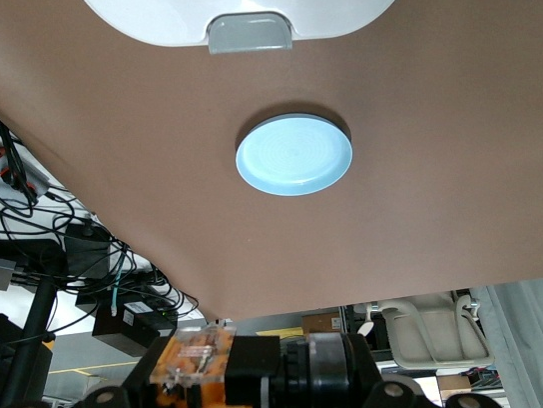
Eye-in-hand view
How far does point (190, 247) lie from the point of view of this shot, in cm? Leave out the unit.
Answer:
85.9
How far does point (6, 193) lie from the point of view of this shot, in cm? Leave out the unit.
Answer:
64.3
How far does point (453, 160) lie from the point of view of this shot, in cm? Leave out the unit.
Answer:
64.8
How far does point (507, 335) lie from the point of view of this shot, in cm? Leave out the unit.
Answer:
161.6
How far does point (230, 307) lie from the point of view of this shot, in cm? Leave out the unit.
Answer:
116.0
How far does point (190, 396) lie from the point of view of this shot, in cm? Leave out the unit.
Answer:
12.1
